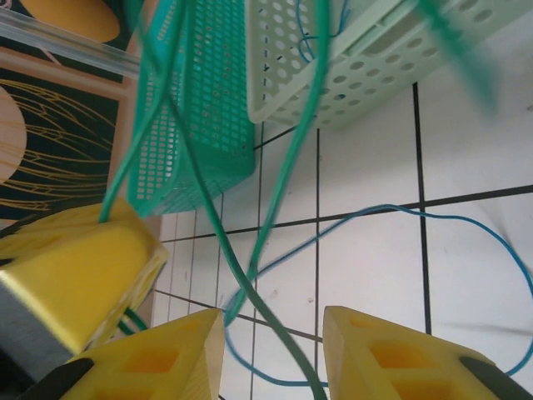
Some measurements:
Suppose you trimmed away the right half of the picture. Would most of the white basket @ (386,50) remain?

no

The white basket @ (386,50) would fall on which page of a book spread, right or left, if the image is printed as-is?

right

